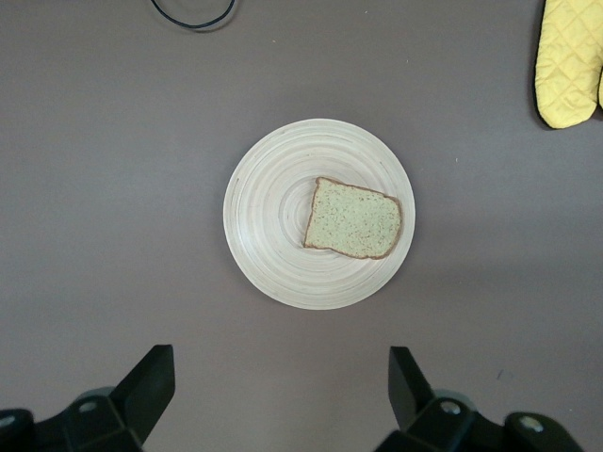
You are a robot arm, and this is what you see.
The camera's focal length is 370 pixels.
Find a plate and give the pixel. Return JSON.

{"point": [273, 245]}

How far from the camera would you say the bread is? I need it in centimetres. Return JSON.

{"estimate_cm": 58.1}

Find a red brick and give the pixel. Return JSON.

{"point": null}

